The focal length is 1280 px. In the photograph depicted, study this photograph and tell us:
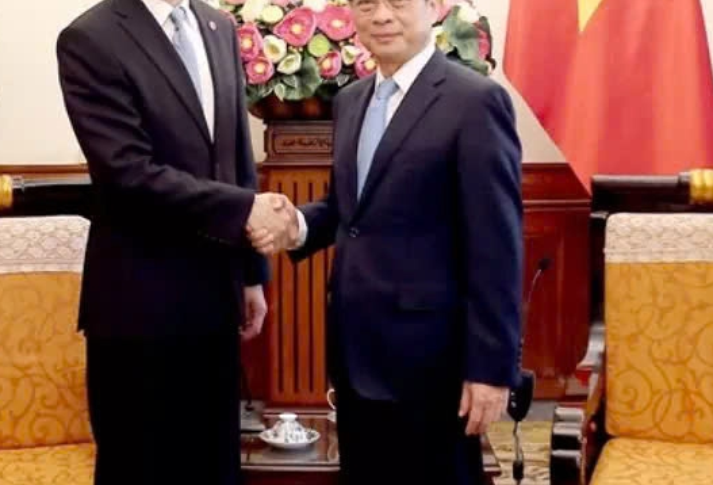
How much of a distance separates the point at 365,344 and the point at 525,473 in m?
1.83

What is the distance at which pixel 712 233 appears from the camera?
2.90m

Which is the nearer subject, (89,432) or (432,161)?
(432,161)

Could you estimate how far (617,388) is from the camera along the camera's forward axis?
9.56 feet

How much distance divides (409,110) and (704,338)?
41.6 inches

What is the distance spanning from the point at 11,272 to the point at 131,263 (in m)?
0.68

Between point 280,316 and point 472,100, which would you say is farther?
point 280,316

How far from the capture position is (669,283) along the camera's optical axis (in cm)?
291

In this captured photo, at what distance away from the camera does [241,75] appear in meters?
2.48

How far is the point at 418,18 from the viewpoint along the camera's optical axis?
2194mm

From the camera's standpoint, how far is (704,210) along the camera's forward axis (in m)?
2.96

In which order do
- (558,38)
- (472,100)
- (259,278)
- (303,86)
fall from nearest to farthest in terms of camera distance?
(472,100) < (259,278) < (303,86) < (558,38)

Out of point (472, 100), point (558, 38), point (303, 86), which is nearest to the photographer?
point (472, 100)

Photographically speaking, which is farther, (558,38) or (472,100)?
(558,38)

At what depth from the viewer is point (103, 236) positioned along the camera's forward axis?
2340 millimetres

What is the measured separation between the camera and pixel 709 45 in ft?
15.0

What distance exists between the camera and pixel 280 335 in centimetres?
373

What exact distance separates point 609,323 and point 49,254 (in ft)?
4.20

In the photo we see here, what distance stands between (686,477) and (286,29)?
1.56 m

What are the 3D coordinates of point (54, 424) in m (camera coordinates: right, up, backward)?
(-0.67, -0.41, -2.86)

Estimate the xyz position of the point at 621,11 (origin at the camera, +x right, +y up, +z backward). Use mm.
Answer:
(848, 739, -4100)

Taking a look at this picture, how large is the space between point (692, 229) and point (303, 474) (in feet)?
3.36

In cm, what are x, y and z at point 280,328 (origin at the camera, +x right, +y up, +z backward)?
(-22, -25, -373)
